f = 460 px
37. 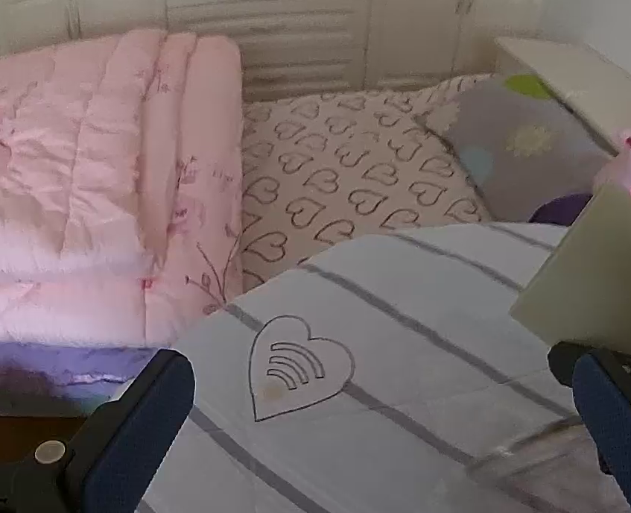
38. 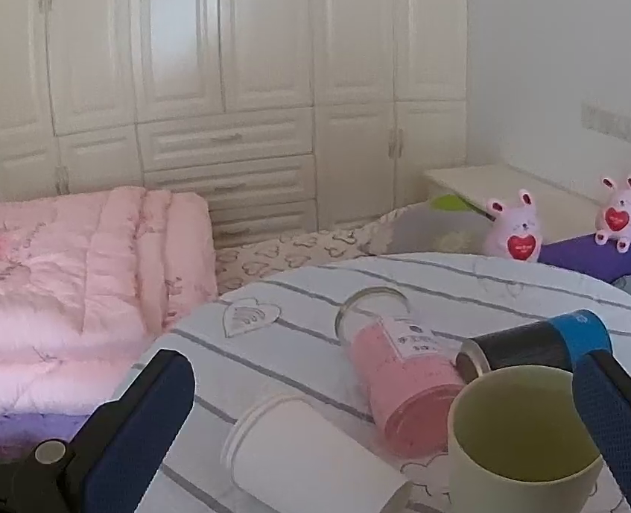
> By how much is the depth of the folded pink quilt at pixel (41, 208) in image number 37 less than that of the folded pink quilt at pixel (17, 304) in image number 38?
6.0 inches
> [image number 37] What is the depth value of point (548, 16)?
~61.4 inches
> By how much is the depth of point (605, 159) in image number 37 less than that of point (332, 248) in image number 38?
29.3 inches
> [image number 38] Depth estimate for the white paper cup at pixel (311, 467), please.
~8.9 inches
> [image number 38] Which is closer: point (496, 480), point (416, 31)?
point (496, 480)
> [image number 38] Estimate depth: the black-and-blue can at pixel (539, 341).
~11.6 inches
